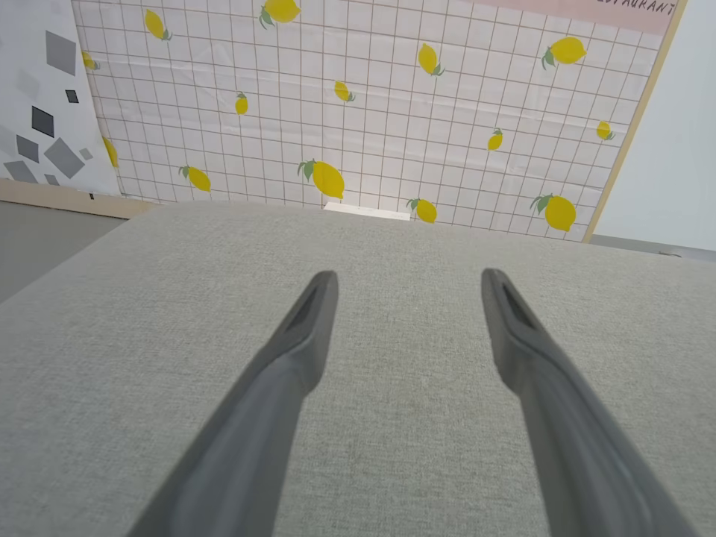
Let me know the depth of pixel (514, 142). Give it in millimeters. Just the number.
806

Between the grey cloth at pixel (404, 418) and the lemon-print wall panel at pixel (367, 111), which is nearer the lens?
grey cloth

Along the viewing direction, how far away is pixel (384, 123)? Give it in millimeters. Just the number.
835

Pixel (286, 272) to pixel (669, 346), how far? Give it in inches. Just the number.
12.3

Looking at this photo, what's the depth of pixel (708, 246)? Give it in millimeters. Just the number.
1016

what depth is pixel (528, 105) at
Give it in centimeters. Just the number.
76.0

